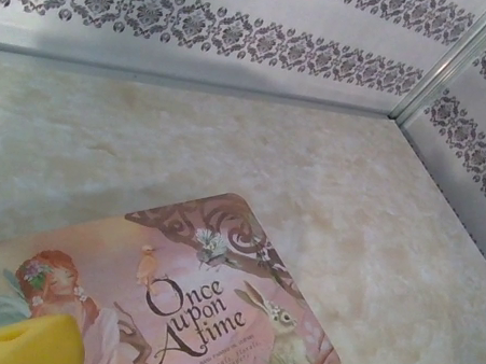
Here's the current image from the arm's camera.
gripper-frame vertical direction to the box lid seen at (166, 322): down
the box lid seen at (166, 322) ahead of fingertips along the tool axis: 0.142 metres
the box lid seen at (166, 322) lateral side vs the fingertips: left
